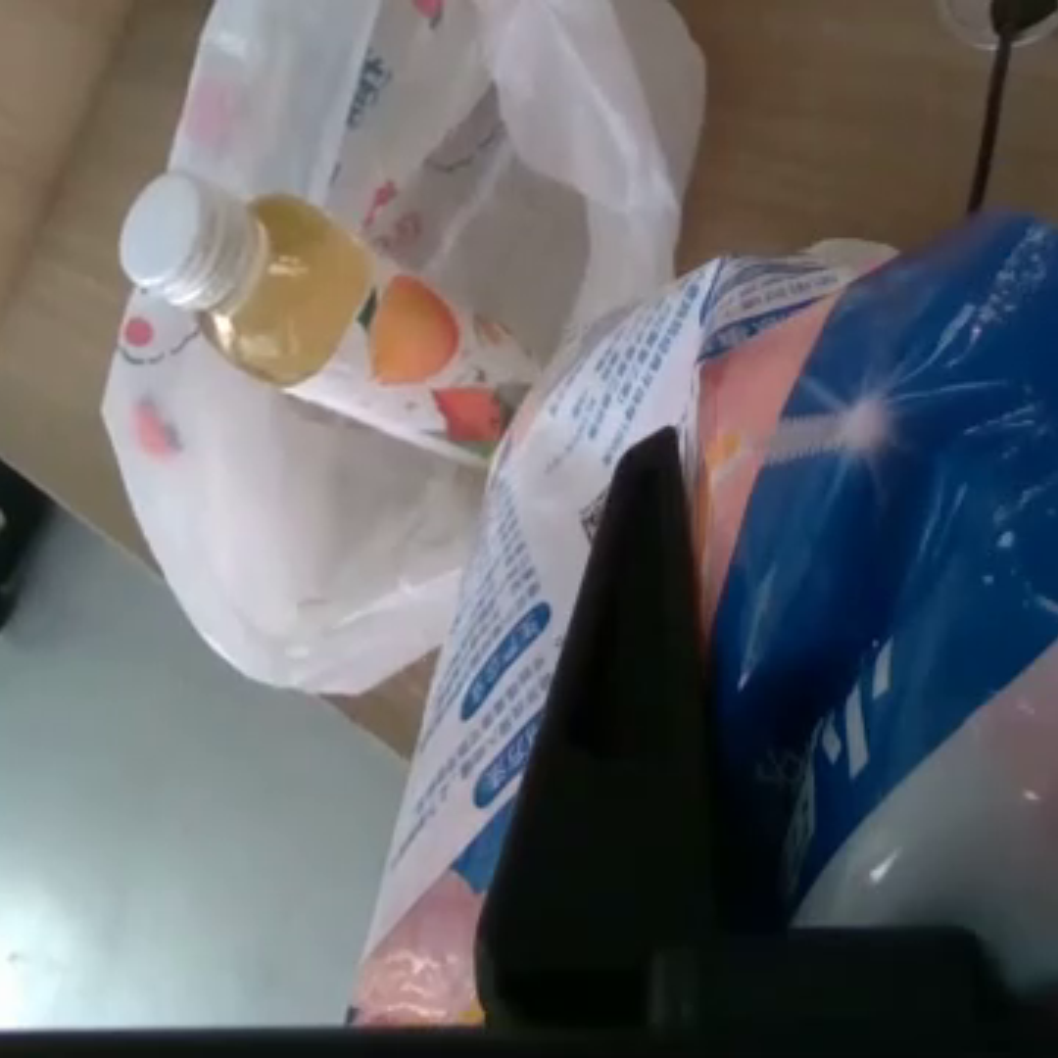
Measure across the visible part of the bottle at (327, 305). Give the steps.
True size ≈ 5.7 cm
Endpoints: (276, 384), (364, 248)
Size in pixels = √((364 - 276)² + (384 - 248)²) = 162 px
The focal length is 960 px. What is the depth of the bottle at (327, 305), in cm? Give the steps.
Distance from the camera = focal length · true size / size in pixels = 960 · 5.7 / 162 = 33.8 cm
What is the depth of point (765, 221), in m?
0.390
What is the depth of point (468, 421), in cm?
40.3
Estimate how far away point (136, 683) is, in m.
1.622
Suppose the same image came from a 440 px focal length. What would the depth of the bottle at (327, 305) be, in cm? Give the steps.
Distance from the camera = focal length · true size / size in pixels = 440 · 5.7 / 162 = 15.5 cm
